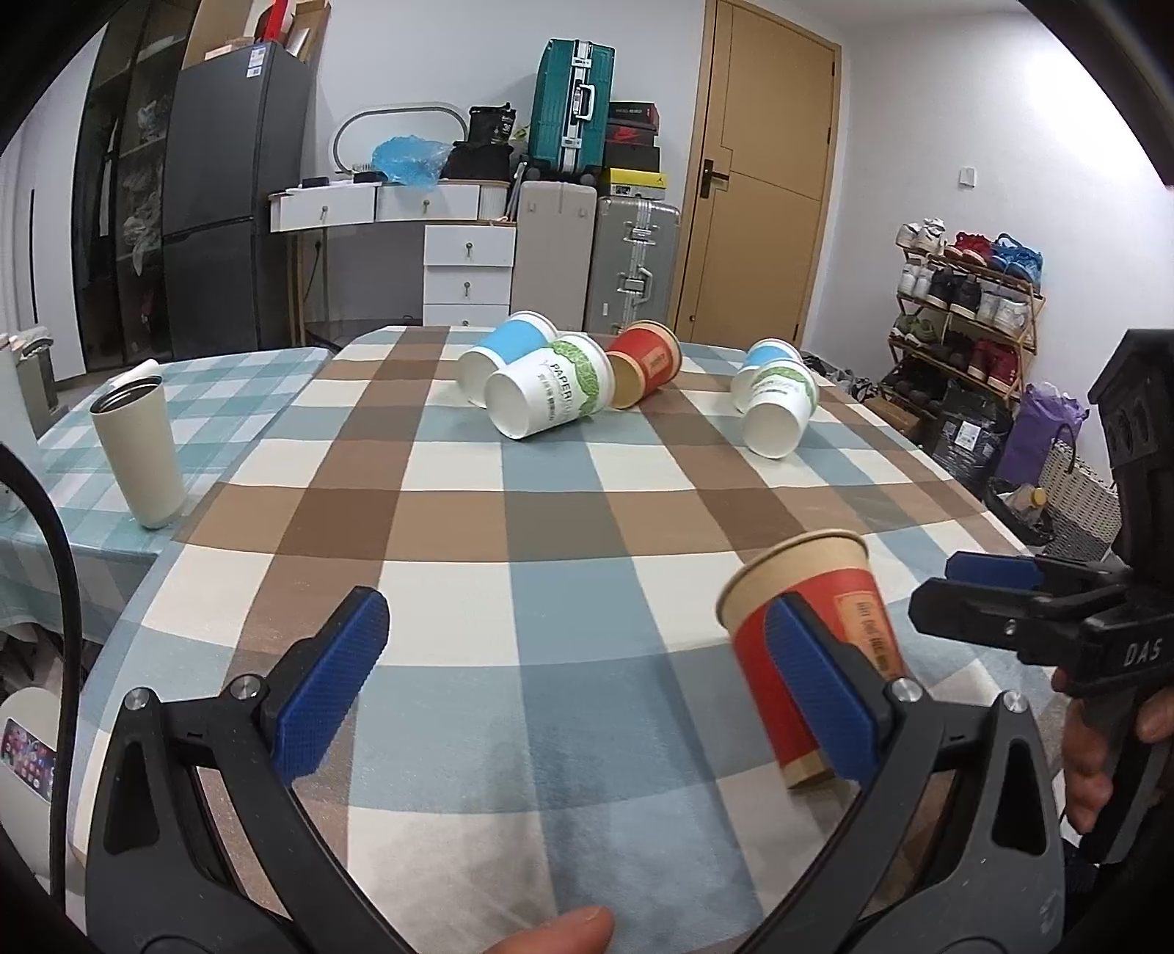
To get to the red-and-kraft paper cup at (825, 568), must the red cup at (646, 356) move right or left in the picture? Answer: Right
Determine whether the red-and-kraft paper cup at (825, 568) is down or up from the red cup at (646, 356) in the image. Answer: Down
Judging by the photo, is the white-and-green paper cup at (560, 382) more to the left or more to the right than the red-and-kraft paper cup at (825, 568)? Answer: Left
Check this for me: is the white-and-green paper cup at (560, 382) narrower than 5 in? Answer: Yes
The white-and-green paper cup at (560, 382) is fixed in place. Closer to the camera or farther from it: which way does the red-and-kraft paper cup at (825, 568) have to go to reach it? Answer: Farther
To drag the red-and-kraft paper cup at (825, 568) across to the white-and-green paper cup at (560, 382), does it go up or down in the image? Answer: Up
